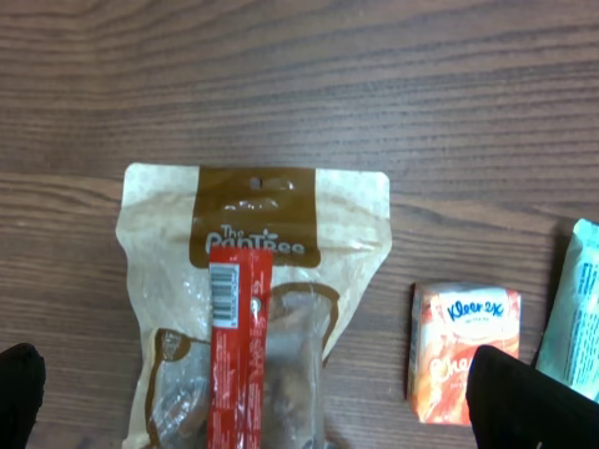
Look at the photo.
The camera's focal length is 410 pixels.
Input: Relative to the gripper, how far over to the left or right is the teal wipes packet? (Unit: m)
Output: 0.186 meters to the right.
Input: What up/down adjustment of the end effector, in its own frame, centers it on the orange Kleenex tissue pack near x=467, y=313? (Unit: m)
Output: Go 0.066 meters down.
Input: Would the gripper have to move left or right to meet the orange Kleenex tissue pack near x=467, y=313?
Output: Right, no doubt.
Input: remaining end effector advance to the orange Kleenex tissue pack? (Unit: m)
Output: 0.104 meters.
